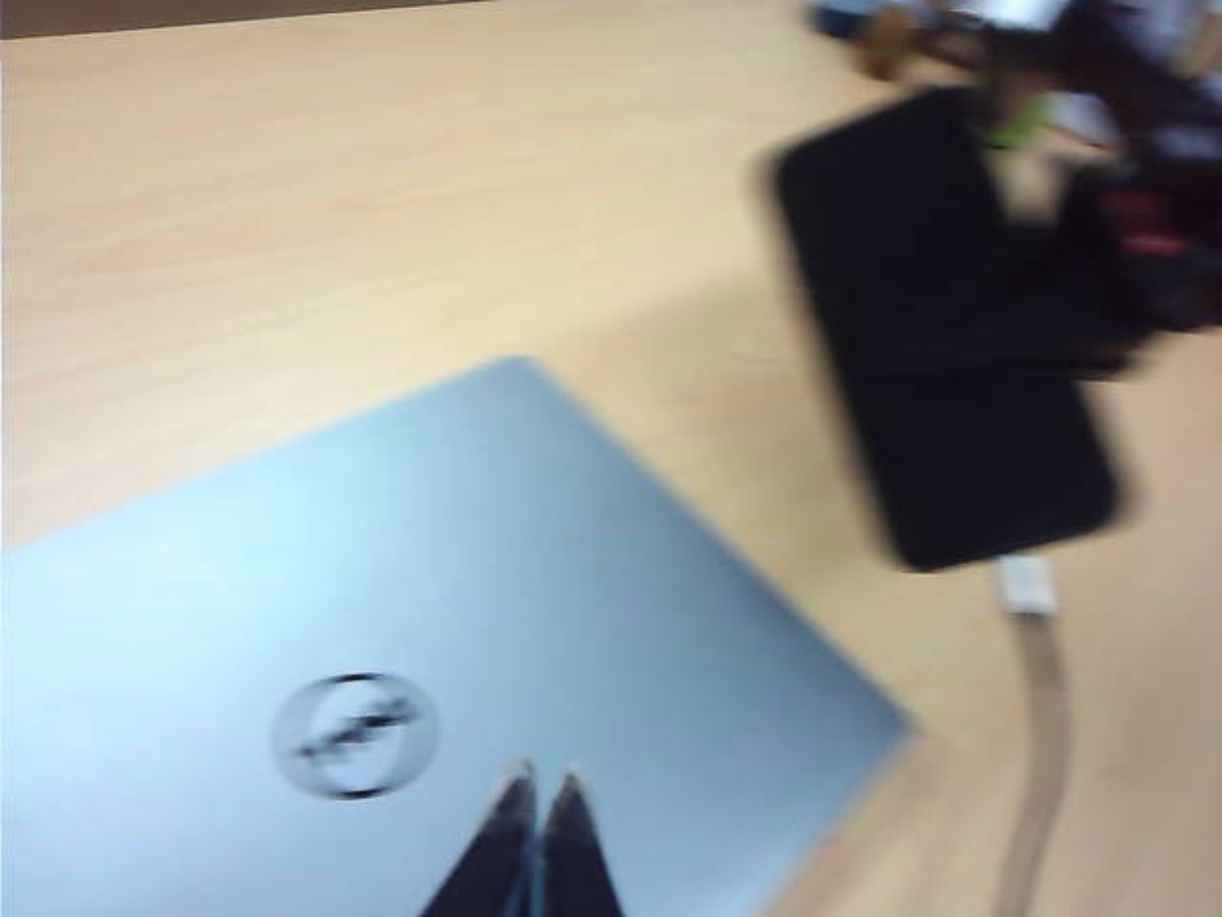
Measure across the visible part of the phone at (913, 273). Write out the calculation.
Real size ~ 16.0 cm
Edges: (856, 123), (1018, 548)
Size in the image = sqrt((1018 - 856)**2 + (548 - 123)**2) = 455 px
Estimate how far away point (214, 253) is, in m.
0.426
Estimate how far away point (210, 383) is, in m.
0.369
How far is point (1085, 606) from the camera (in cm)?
40.6
